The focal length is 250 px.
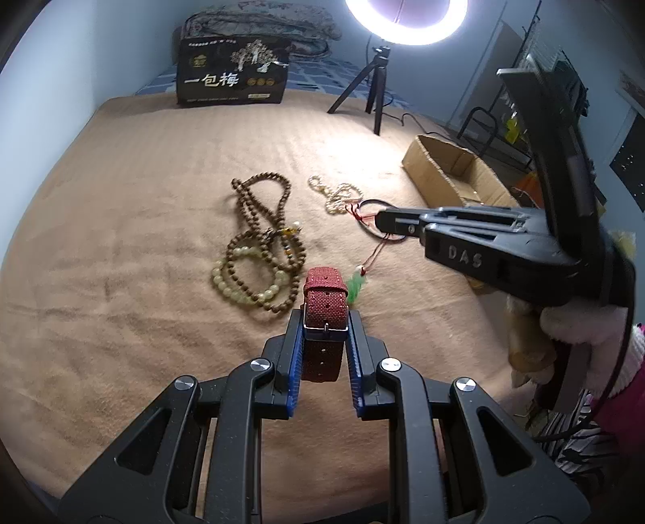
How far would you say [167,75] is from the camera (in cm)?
59.5

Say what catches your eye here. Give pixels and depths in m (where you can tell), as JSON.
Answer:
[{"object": "pale bead bracelet", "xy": [245, 282]}, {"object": "red woven watch strap", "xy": [326, 299], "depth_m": 0.111}]

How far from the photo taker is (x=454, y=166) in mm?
416

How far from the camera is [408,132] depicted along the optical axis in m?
0.535

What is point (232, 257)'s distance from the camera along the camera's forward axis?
209mm

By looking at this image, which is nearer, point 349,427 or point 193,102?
point 349,427

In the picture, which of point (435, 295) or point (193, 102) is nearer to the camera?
point (435, 295)

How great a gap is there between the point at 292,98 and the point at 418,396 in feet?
2.000

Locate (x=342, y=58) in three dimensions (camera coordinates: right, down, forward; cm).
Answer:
(13.4, -135.7, 131.8)

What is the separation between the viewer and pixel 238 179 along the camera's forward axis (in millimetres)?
260

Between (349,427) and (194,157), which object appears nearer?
(349,427)

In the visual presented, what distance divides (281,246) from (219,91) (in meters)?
0.394

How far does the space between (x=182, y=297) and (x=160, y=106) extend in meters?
0.465

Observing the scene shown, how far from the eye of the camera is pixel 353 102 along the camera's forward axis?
0.581m

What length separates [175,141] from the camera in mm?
306

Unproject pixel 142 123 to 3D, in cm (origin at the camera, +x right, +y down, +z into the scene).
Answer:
(-33.9, -24.5, 32.4)

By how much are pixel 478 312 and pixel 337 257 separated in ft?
0.594

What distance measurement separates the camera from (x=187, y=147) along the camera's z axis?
0.991 feet
